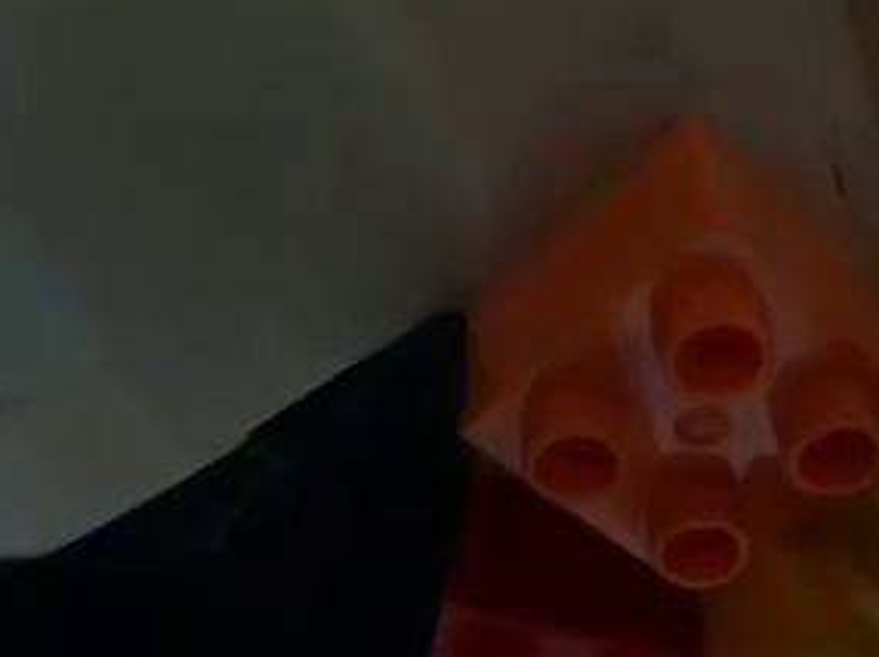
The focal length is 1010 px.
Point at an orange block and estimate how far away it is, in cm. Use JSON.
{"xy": [692, 393], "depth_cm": 8.0}
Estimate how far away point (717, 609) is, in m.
0.097
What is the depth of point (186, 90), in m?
0.086
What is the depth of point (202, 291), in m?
0.096
